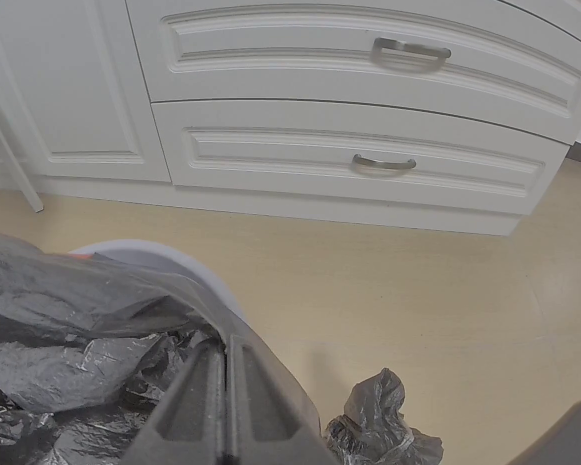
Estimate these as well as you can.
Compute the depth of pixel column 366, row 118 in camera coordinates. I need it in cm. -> 38.0
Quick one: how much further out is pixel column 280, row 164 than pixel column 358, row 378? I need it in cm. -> 9.1
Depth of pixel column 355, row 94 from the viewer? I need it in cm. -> 35.2
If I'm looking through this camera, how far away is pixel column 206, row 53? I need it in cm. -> 30.3
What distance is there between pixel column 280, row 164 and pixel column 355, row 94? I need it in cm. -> 17.4
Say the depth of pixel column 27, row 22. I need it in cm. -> 20.2
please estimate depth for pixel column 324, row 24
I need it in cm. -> 28.0
